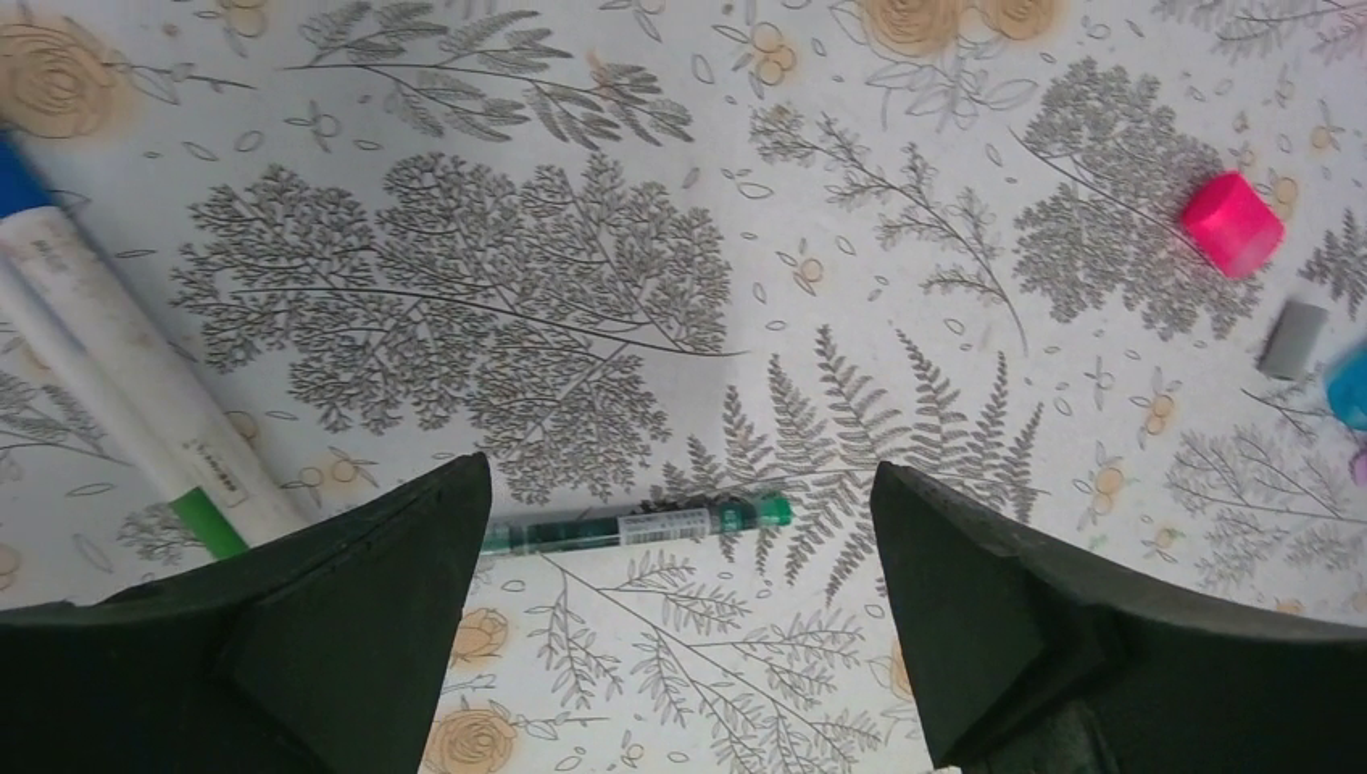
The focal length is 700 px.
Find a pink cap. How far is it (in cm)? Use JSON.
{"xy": [1237, 229], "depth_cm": 25.1}
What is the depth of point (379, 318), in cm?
19.9
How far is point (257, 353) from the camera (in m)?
0.193
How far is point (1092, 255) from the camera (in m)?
0.253
